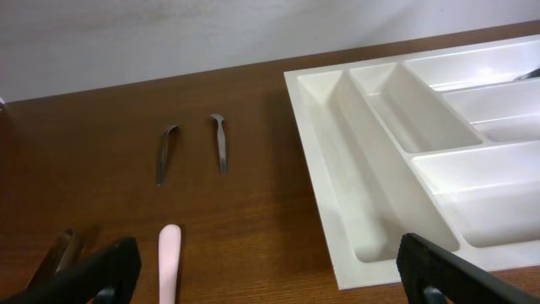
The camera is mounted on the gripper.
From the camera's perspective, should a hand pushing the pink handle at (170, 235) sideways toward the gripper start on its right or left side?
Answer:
left
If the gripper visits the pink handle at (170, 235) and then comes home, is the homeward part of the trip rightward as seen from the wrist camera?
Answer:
yes
